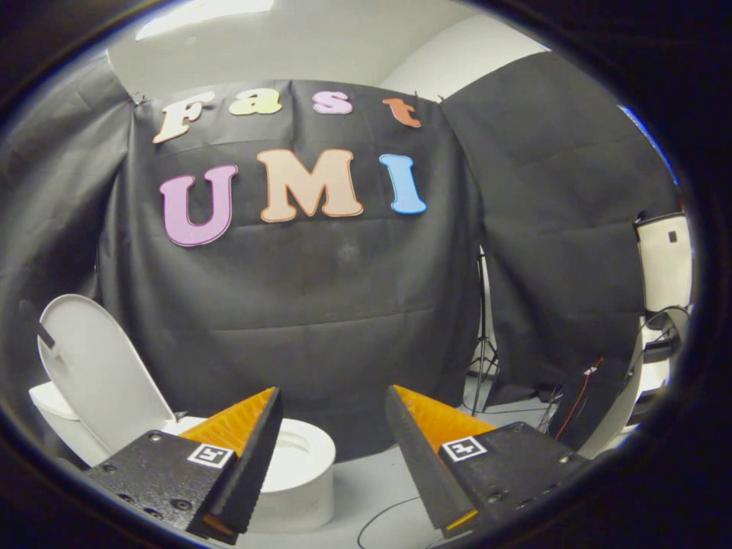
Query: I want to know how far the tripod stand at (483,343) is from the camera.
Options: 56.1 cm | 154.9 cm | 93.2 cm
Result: 93.2 cm
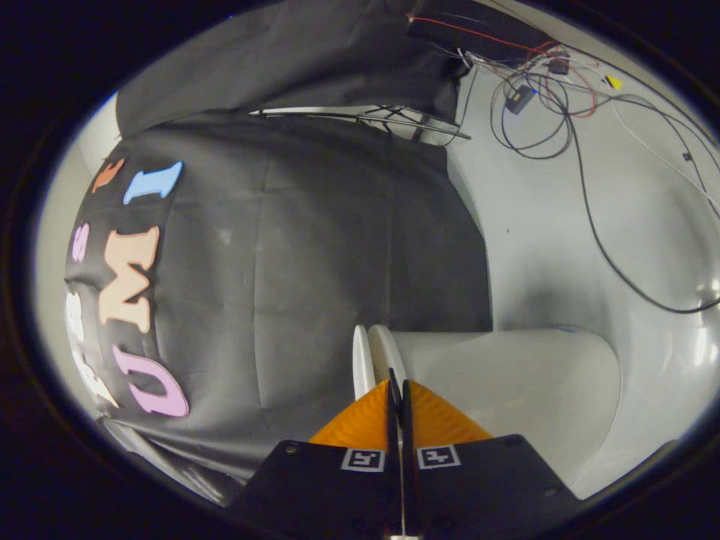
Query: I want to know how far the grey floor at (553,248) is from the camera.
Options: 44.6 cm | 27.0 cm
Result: 27.0 cm
